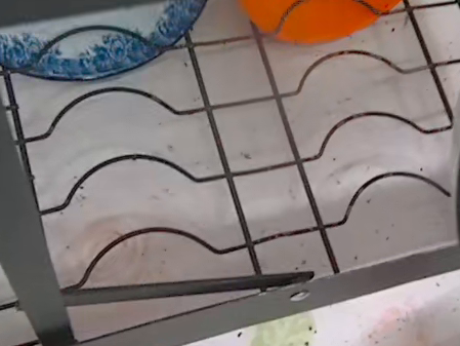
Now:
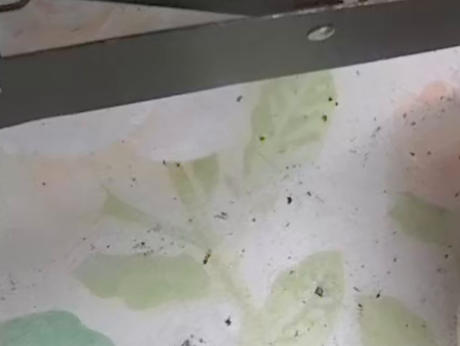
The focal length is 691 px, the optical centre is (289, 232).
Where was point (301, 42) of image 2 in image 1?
[286, 302]
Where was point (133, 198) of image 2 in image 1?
out of view
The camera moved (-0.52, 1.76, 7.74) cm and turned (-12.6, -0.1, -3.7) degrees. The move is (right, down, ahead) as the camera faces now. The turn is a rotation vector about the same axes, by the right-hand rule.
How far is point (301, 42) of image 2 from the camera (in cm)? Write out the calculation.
Same point in image 1: (286, 302)
Lens distortion: small, but non-square pixels can throw off triangulation
Depth ≈ 20.9 cm
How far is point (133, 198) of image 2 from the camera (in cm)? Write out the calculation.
Same point in image 1: out of view, so can't triangulate
Depth ≈ 24.6 cm
